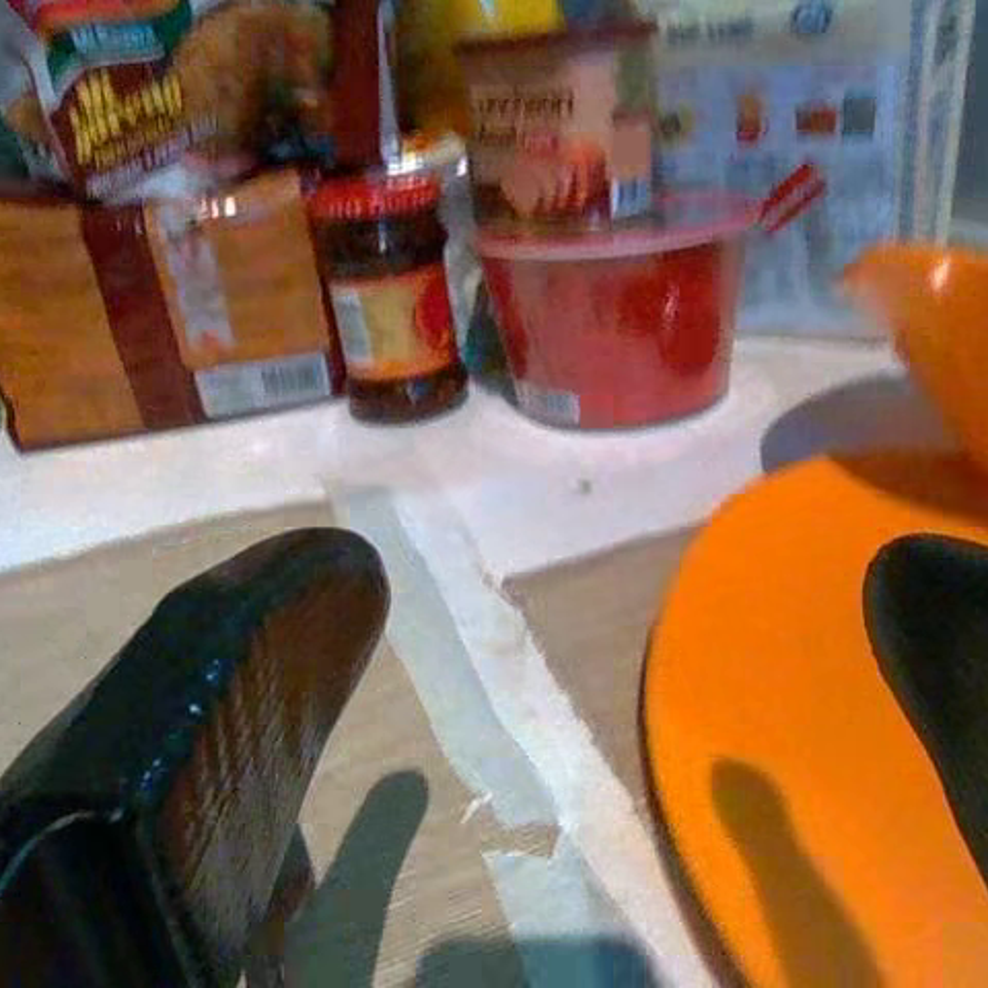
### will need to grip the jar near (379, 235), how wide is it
52 mm, roughly.

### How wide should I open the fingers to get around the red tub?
Close to 107 mm.

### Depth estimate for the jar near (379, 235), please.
Looks like 374 mm.

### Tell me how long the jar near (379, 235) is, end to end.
Best guess, 112 mm.

